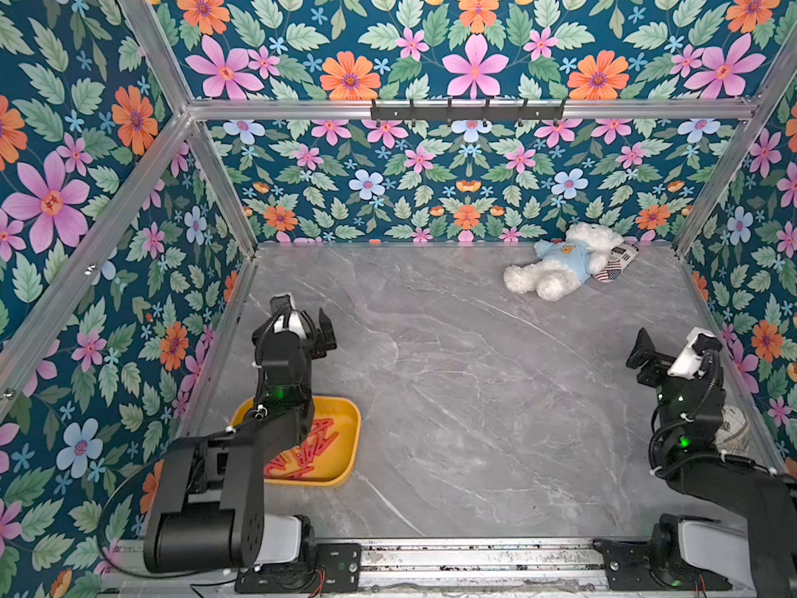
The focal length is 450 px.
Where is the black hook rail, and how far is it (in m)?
(383, 111), 0.934 m
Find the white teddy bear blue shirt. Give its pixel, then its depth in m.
(558, 268), 1.084 m
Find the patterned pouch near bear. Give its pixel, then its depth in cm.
(621, 255), 115.9 cm
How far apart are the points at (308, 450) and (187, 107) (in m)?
0.74
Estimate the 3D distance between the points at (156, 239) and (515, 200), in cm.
80.7
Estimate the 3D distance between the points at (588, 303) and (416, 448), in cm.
53.8
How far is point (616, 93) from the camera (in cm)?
94.2
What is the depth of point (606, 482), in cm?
84.4
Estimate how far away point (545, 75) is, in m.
0.91
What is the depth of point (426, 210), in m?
1.18
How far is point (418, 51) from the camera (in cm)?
87.2
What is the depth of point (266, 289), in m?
1.13
